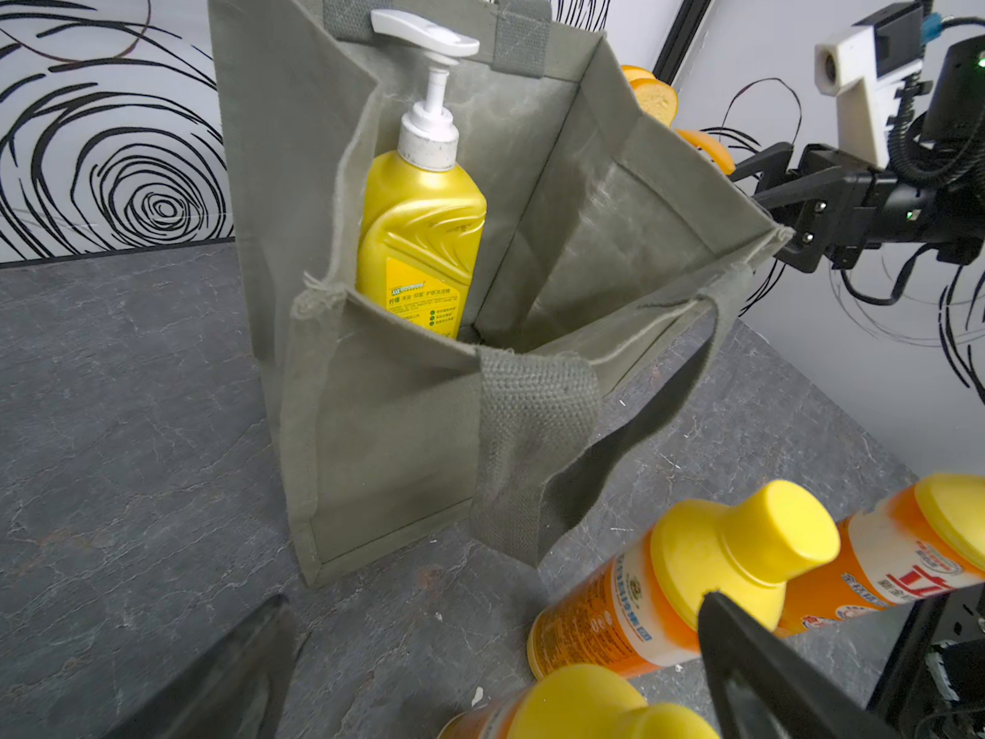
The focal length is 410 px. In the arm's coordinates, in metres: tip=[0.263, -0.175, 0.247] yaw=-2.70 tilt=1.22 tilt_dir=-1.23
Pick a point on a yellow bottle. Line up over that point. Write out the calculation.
Yellow bottle: at (623, 622)
Going straight down, the gripper lands at: (395, 712)
Gap right in the picture: about 0.089 m
Gap up in the picture: about 0.023 m
Picture right, in the arm's axes = (cos(yaw), sin(yaw)) = (cos(-2.70), sin(-2.70)) = (-0.904, -0.427)
Picture up, in the arm's axes = (-sin(yaw), cos(yaw)) = (0.427, -0.904)
Move = gap right * picture right + gap up * picture up = 0.089 * (-0.904, -0.427) + 0.023 * (0.427, -0.904) = (-0.071, -0.059) m
Target = tip + move = (0.263, -0.175) + (-0.071, -0.059) = (0.192, -0.234) m
Distance to move = sqrt((-0.071)^2 + (-0.059)^2) = 0.092 m
Lined up before the move (within 0.02 m)? 0.092 >= 0.02, so no
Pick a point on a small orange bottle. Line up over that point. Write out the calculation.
Small orange bottle: at (960, 529)
Going straight down, the gripper lands at: (395, 712)
Gap right in the picture: about 0.274 m
Gap up in the picture: about 0.064 m
Picture right, in the arm's axes = (cos(yaw), sin(yaw)) = (cos(-2.70), sin(-2.70)) = (-0.904, -0.427)
Picture up, in the arm's axes = (-sin(yaw), cos(yaw)) = (0.427, -0.904)
Move = gap right * picture right + gap up * picture up = 0.274 * (-0.904, -0.427) + 0.064 * (0.427, -0.904) = (-0.220, -0.175) m
Target = tip + move = (0.263, -0.175) + (-0.220, -0.175) = (0.043, -0.350) m
Distance to move = sqrt((-0.220)^2 + (-0.175)^2) = 0.281 m
Lined up before the move (within 0.02 m)? 0.281 >= 0.02, so no
